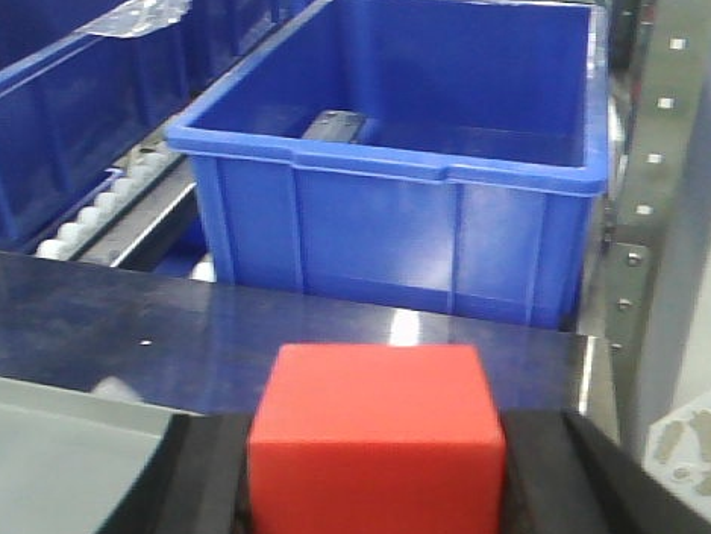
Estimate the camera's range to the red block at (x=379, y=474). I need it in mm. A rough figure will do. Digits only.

96

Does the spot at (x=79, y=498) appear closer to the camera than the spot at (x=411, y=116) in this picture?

Yes.

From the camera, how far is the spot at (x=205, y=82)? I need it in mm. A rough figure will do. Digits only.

1138

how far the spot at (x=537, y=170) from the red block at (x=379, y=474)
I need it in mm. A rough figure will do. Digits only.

480

